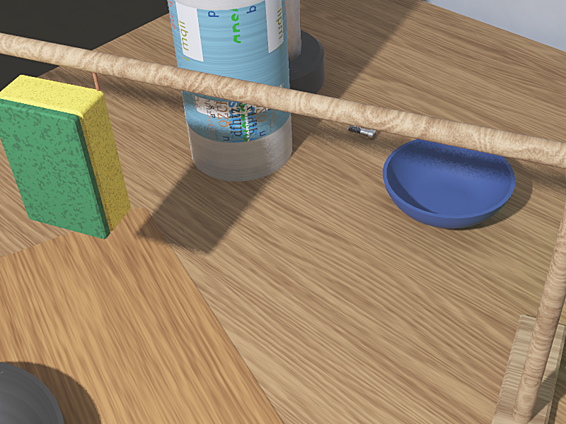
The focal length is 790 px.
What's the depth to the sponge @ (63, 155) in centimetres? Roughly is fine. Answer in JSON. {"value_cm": 43}
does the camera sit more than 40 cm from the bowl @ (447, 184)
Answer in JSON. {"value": true}
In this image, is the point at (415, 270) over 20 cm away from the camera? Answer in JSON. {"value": true}
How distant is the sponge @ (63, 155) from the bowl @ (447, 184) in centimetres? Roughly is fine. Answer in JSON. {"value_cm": 32}
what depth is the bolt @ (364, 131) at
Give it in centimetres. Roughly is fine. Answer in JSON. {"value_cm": 69}
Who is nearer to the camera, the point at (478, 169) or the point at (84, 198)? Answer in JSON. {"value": "point at (84, 198)"}
